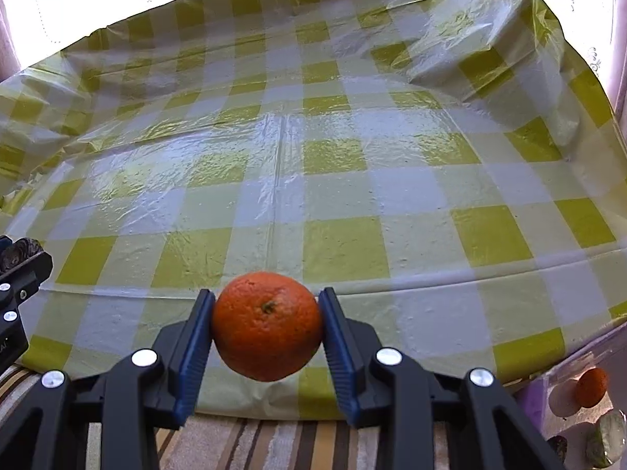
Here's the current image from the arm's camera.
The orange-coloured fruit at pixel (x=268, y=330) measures 4 centimeters across.
